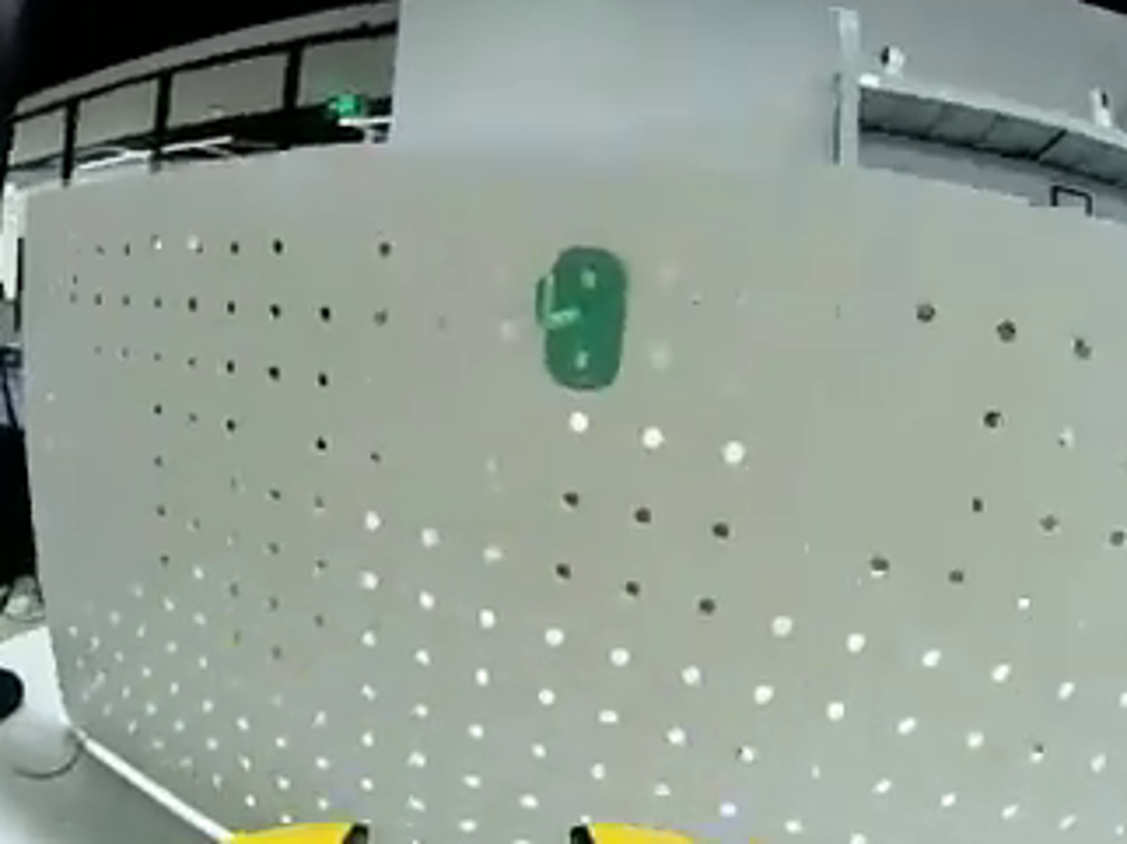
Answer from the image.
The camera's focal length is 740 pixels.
Could you tell me the width of the mounted hook? Round it.
About 1 inch, judging by the image.
How long is the mounted hook in actual size? Round it.
2 inches, roughly.
Estimate how far the mounted hook seen at (x=582, y=316) lies from the plate seen at (x=869, y=670) in the physical scene. Round it.
Roughly 6 inches.
Give me the depth of the plate. Round it.
I'd say 8 inches.
